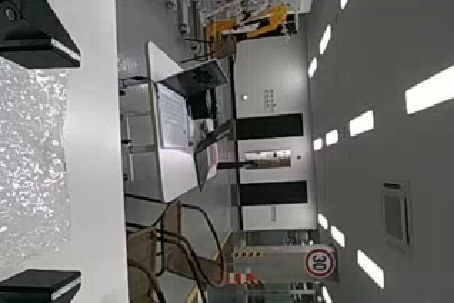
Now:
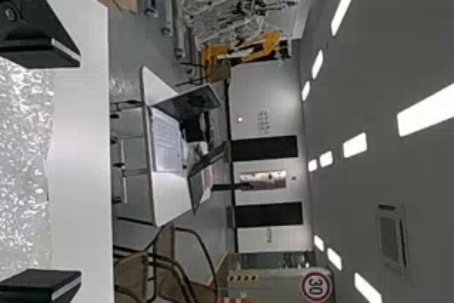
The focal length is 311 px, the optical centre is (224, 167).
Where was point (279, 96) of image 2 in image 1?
[285, 73]
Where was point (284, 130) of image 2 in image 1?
[290, 108]
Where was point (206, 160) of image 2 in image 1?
[212, 137]
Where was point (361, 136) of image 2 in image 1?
[368, 114]
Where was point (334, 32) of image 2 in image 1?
[343, 5]
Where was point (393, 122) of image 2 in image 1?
[401, 99]
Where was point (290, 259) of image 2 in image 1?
[294, 236]
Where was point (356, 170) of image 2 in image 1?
[362, 149]
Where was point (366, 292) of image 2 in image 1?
[368, 268]
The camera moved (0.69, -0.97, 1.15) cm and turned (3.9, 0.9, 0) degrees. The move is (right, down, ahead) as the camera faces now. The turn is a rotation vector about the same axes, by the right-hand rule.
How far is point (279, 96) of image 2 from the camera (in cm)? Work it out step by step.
Match in image 1: (285, 73)
Lens distortion: small
With the camera's turn undone = (285, 73) rotated by (-3.9, -0.9, 0) degrees = (279, 96)
Parallax in x = 279 - 279 = 0 px, too small to triangulate
Estimated depth ~ 750.2 cm
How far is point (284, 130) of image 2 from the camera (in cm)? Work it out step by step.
Match in image 1: (290, 108)
Lens distortion: small
With the camera's turn undone = (290, 108) rotated by (-3.9, -0.9, 0) degrees = (284, 130)
Parallax in x = 284 - 284 = 0 px, too small to triangulate
Estimated depth ~ 746.8 cm
